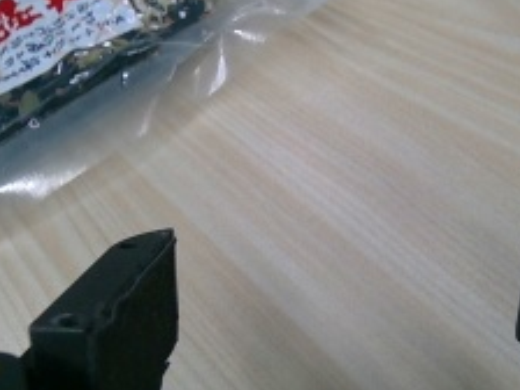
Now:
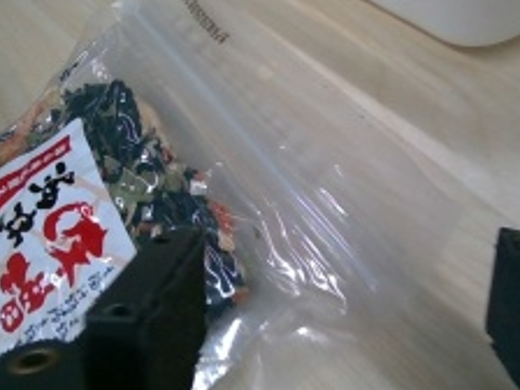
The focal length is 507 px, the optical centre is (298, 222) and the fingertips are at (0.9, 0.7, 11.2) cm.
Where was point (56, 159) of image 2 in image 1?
out of view
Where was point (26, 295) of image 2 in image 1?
[15, 20]
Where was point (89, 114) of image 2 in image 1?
out of view
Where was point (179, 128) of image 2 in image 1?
out of view
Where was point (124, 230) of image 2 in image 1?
out of view
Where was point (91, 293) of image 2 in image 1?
[79, 15]
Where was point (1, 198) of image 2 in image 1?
out of view
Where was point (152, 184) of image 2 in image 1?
out of view
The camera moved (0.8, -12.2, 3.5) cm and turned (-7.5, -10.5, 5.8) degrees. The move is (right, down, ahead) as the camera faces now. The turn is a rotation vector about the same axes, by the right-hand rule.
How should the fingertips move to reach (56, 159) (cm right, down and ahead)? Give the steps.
Match in image 1: out of view, so can't triangulate
Depth ≈ 19.4 cm
Right of the camera = (x − centre x) × depth / focal length = (56 − 298) × 19.4 / 507 = -9.3 cm
Down from the camera = (y − centre y) × depth / focal length = (159 − 222) × 19.4 / 507 = -2.4 cm
Offset = (right, down, depth) − fingertips = (-9.3, -2.4, 19.4) − (0.9, 0.7, 11.2) = (-10.2, -3.1, 8.2) cm
Between the fingers? no
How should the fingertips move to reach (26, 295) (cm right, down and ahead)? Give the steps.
Match in image 1: (15, 20)
Lens distortion: small
Without the rotation = (15, 20) rotated by (7.5, 10.5, -5.8) degrees = (94, -15)
Disparity in y = -15 − 295 = -310 px
Pixels from centre = -15 − 222 = -237 px
Depth = (focal length × move down − pixels from centre × move ahead) / disparity = (507 × (-12.2) − (-237) × 3.5) / (-310) = (-6185.4 − (-829.5)) / (-310) = -5355.9 / (-310) = 17.3 cm
Right of the camera = (x − centre x) × depth / focal length = (26 − 298) × 17.3 / 507 = -9.3 cm
Down from the camera = (y − centre y) × depth / focal length = (295 − 222) × 17.3 / 507 = 2.5 cm
Offset = (right, down, depth) − fingertips = (-9.3, 2.5, 17.3) − (0.9, 0.7, 11.2) = (-10.2, 1.8, 6.1) cm
Between the fingers? no
